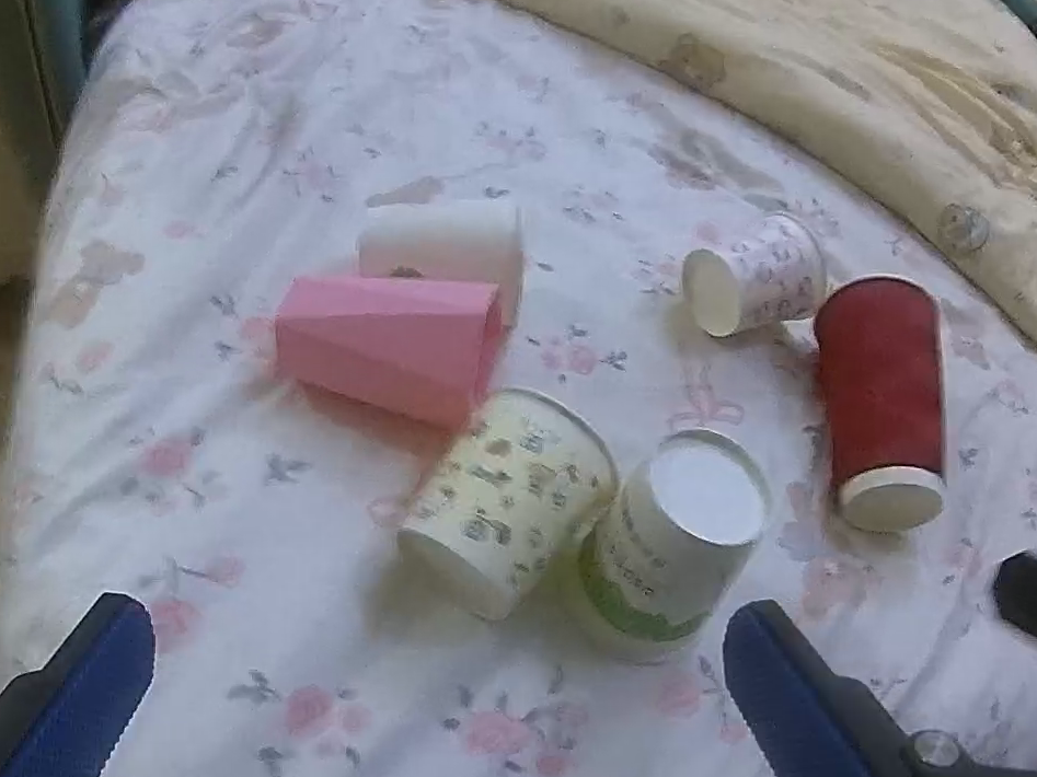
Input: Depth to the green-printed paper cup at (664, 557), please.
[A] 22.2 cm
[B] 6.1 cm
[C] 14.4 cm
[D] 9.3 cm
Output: A
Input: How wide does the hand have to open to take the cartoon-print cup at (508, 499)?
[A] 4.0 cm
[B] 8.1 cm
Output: B
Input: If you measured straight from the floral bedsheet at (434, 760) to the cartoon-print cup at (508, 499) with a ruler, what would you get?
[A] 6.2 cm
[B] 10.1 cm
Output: B
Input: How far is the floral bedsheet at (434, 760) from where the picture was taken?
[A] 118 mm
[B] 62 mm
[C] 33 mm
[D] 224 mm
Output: D
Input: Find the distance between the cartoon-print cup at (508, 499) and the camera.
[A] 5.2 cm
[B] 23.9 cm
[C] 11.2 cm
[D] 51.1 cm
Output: B
